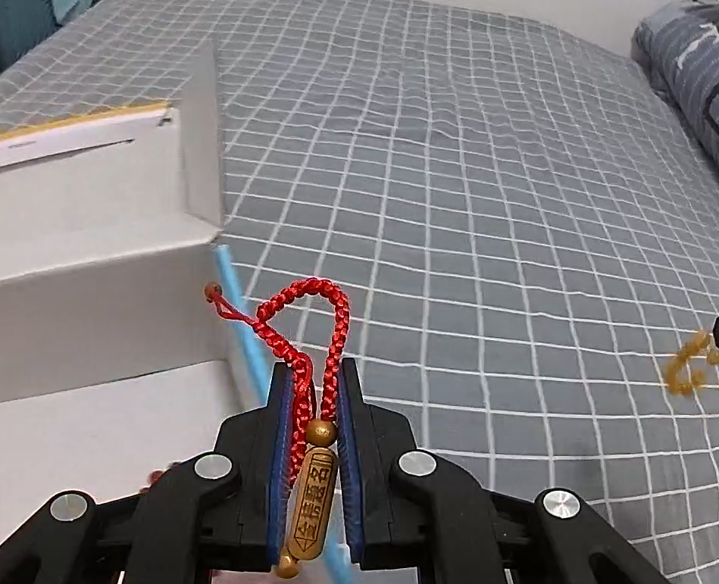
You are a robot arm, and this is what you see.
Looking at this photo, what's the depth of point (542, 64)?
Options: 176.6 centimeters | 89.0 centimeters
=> 89.0 centimeters
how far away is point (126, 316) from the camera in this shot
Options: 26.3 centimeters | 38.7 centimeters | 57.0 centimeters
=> 26.3 centimeters
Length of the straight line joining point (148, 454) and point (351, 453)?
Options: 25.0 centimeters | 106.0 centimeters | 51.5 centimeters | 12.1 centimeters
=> 25.0 centimeters
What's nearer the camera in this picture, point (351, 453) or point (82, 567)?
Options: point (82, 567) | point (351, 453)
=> point (82, 567)
